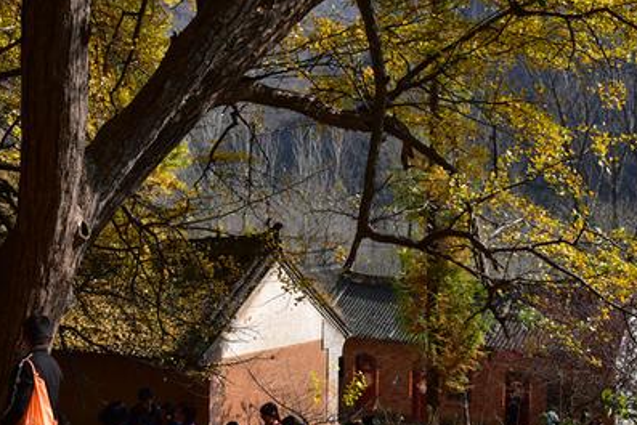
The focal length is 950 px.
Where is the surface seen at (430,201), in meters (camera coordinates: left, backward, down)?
(-1.33, -11.17, -0.13)

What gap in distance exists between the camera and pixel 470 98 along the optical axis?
11.3 metres

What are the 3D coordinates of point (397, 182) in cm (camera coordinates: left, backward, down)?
(-100, -1206, -39)

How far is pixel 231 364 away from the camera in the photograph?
15.8 m

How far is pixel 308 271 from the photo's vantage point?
23.3 meters

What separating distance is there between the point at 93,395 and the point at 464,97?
28.4ft

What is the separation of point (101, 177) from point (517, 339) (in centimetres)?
2566

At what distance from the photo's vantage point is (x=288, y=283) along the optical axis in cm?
1487

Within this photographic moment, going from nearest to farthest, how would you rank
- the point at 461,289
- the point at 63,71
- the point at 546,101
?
the point at 63,71
the point at 546,101
the point at 461,289

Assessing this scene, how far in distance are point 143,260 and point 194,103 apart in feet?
12.6

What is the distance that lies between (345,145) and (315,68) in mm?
60652

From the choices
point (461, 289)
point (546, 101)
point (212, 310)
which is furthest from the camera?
point (461, 289)

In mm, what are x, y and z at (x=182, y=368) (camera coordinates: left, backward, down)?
(2187, -15374, 2503)

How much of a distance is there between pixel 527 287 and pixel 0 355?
6013 mm

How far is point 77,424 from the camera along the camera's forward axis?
16.4m

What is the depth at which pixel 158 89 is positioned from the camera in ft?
23.2

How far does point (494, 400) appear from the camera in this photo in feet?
104

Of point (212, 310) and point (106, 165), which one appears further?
point (212, 310)

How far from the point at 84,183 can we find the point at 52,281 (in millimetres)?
753

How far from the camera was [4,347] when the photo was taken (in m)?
7.17

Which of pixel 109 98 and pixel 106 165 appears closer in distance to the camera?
pixel 106 165

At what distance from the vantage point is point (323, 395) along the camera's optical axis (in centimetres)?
2045
